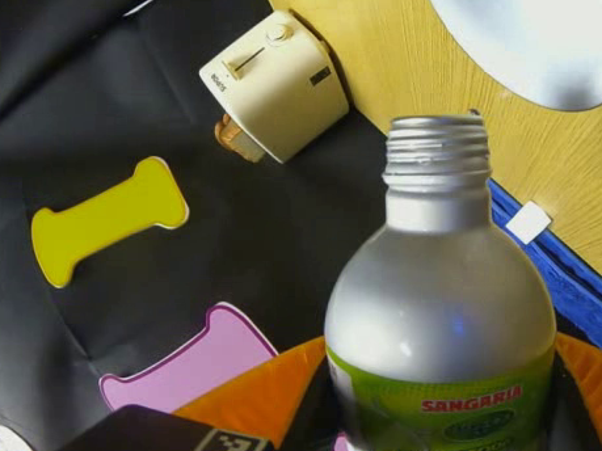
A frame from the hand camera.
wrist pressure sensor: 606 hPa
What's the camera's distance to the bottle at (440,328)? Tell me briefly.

The z-distance from the camera to the bottle at (440,328) is 3.4 in.

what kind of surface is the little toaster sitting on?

a smooth black covering

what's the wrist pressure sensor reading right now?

it's reading 606 hPa.

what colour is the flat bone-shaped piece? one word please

yellow

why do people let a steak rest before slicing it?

resting helps the meat hold on to its juices when you cut it.

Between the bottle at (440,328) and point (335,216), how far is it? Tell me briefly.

The distance separating point (335,216) and the bottle at (440,328) is roughly 20.2 in.

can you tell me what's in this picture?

a close-up of an open metal sangaria bottle held by a gripper, with a little toy-like toaster and some flat cutout shapes behind it.

